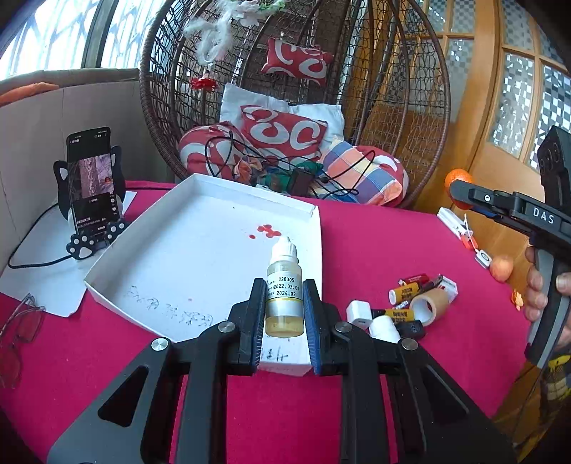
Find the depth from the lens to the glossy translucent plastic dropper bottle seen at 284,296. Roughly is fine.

11 centimetres.

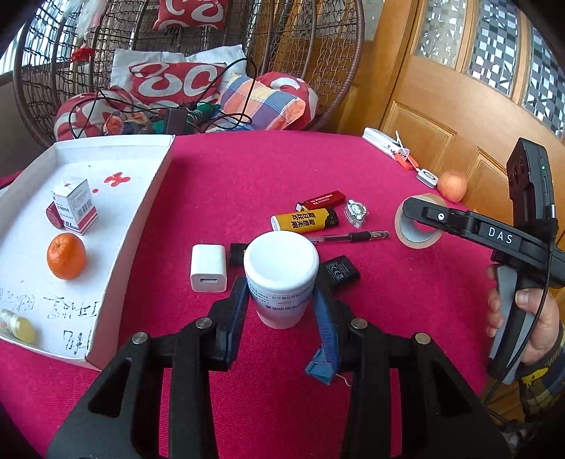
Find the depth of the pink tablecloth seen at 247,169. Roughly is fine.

31 centimetres.

